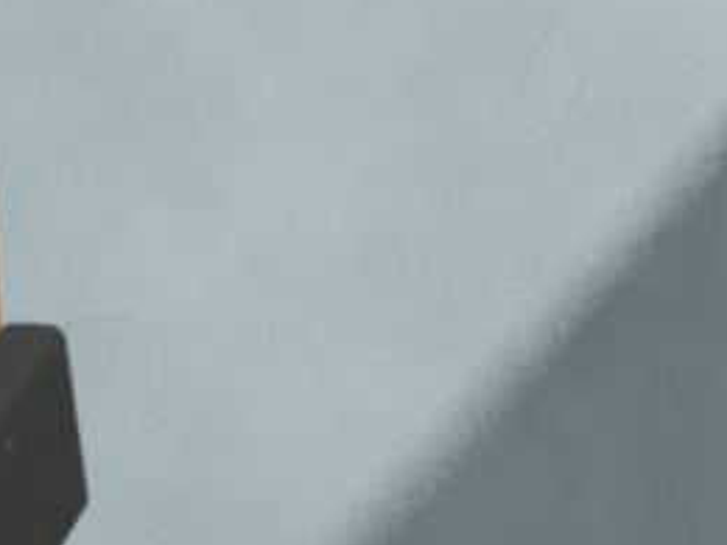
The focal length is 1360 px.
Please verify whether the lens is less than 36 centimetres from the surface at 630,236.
yes
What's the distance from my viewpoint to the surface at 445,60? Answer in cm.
18.3
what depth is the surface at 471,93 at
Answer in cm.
18.4
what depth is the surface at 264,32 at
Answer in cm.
18.6
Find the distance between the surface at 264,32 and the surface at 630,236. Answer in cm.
5.7
